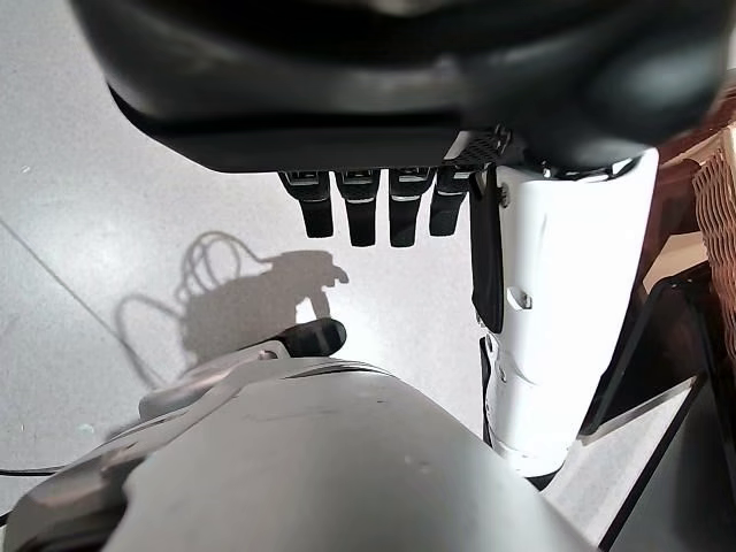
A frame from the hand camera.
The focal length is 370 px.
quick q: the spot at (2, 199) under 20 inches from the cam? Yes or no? Yes
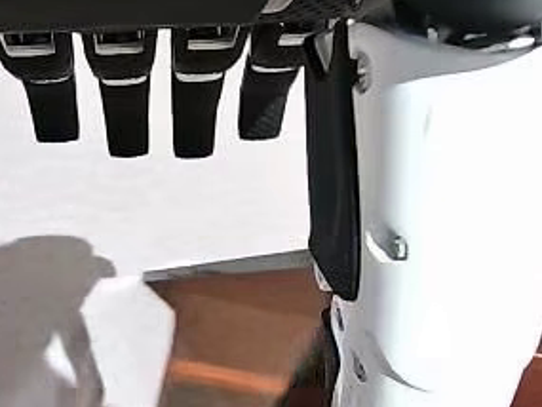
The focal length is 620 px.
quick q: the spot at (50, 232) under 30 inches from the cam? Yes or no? Yes
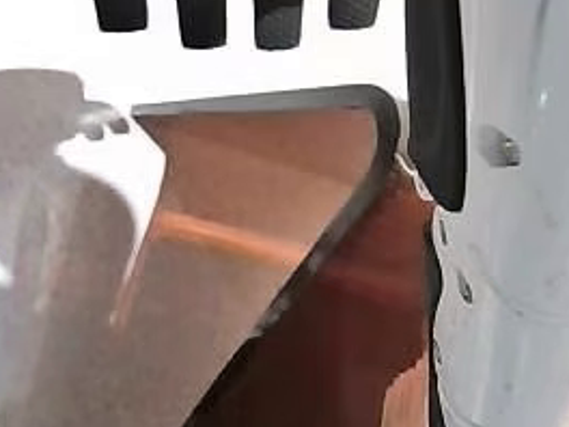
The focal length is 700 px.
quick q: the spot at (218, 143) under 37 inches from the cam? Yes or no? Yes
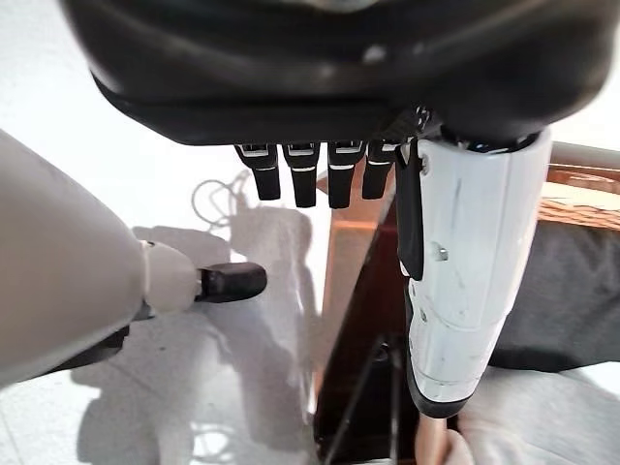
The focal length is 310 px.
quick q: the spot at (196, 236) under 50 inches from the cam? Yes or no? Yes
